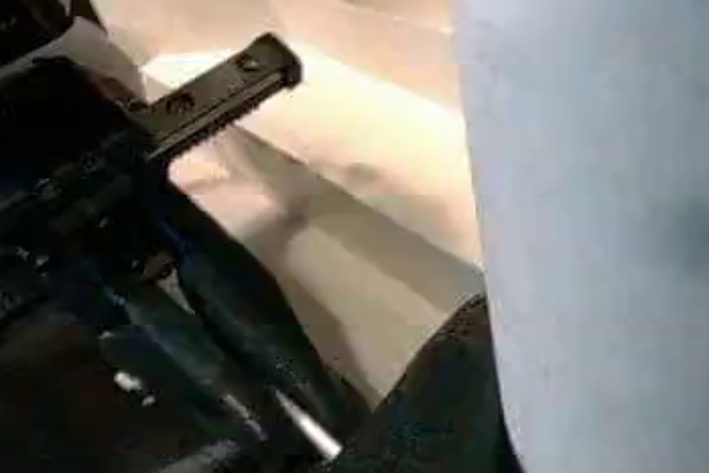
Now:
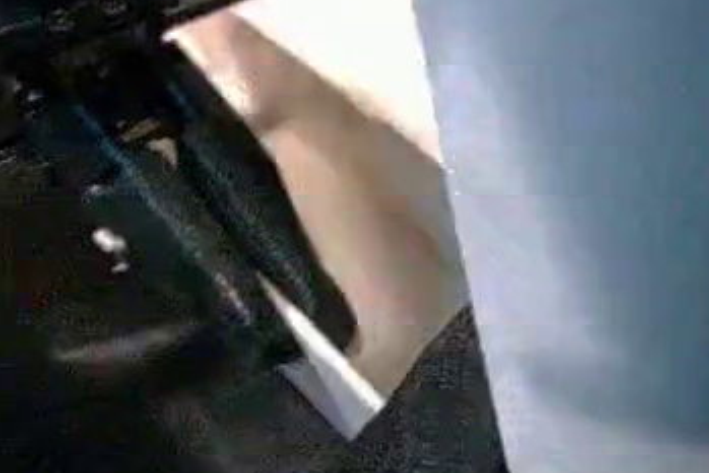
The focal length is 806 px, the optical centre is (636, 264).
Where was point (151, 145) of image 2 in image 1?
[160, 282]
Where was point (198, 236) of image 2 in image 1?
[204, 362]
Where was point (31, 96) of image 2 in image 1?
[39, 260]
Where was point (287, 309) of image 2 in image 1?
[299, 416]
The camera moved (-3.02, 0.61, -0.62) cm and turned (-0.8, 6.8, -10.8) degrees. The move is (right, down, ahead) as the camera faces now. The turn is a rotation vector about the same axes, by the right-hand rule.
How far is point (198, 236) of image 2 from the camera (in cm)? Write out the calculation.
Same point in image 1: (204, 362)
Lens distortion: small
Corrected for the turn = (204, 362) rotated by (0.8, -6.8, 10.8) degrees = (62, 259)
Parallax in x = 62 - 198 = -136 px
Pixels from centre = 62 - 636 = -574 px
Depth = (focal length * move right - pixels from centre * move ahead) / parallax = (806 * (-3.02) - (-574) * (-0.62)) / (-136) = (-2434.12 - 355.88) / (-136) = -2790 / (-136) = 20.5 cm
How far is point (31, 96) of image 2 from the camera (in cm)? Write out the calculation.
Same point in image 1: (39, 260)
Lens distortion: too large to triangulate
Depth by eye ~ 19.9 cm
